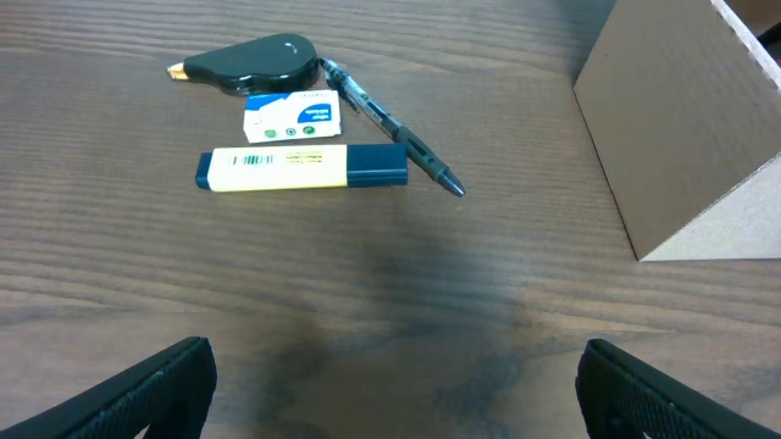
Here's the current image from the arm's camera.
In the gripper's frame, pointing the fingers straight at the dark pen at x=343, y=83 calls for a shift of 33 mm left and 39 mm up.
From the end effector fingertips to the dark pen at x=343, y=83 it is 207 mm.
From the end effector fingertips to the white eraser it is 178 mm.
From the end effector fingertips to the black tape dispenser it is 222 mm.
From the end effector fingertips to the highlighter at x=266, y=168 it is 151 mm.
